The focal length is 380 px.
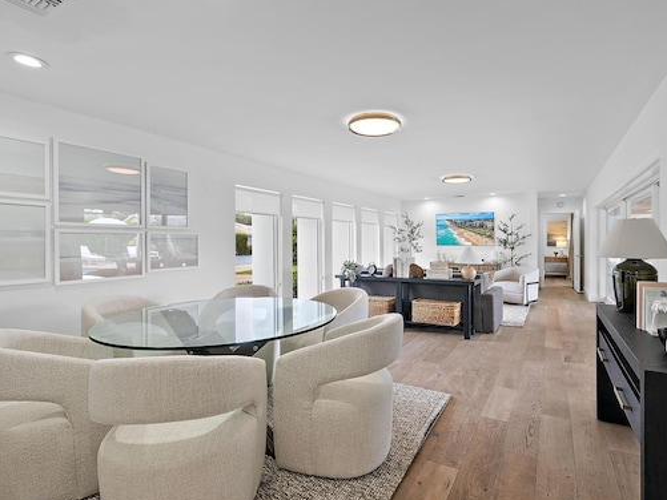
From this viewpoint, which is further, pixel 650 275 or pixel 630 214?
pixel 630 214

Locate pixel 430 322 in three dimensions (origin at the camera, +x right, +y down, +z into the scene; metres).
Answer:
(1.32, 0.97, 4.98)

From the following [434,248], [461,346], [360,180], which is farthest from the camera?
[434,248]

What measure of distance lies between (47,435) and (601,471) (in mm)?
2747

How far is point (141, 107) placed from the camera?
128 inches

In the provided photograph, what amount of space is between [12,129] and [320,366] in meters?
3.01

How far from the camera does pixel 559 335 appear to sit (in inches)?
184

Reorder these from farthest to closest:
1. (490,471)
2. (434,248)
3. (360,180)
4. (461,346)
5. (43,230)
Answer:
(434,248) > (360,180) > (461,346) > (43,230) > (490,471)

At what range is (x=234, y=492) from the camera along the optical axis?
1.64m

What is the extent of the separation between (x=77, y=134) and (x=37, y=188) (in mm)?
598

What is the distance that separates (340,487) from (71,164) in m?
3.27

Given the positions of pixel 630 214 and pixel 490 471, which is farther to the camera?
pixel 630 214

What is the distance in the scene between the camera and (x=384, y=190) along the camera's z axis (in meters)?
8.07

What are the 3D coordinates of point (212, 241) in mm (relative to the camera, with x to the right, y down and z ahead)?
(-1410, -105, 4593)

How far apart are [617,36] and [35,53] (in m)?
3.39

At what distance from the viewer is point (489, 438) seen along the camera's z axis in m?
2.32

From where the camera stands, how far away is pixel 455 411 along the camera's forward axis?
2.69 meters

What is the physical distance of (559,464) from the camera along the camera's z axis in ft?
6.62

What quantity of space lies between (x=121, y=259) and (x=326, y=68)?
102 inches

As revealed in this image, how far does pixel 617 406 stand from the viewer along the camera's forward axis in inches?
95.1

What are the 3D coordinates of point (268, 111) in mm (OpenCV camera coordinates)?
(-542, -1189, 3272)

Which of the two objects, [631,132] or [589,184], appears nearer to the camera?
[631,132]

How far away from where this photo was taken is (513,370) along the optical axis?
347 centimetres
